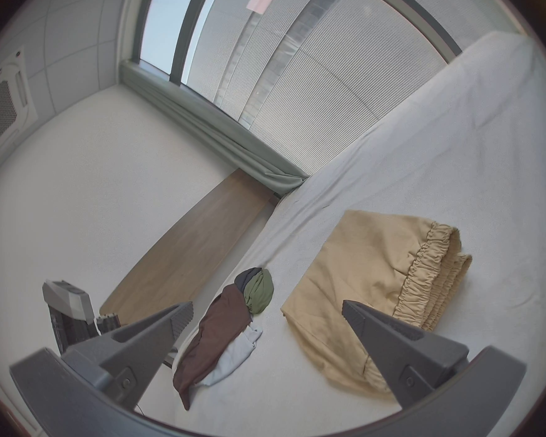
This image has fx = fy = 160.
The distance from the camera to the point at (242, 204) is 49 inches.
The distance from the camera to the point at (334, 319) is 6 inches.
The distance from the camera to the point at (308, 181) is 43 inches.
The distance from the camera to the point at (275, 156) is 47 inches.
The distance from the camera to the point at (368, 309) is 3 inches.
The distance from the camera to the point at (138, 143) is 41 inches.
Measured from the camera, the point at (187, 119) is 47 inches away.
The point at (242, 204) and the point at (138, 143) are 42 inches apart.
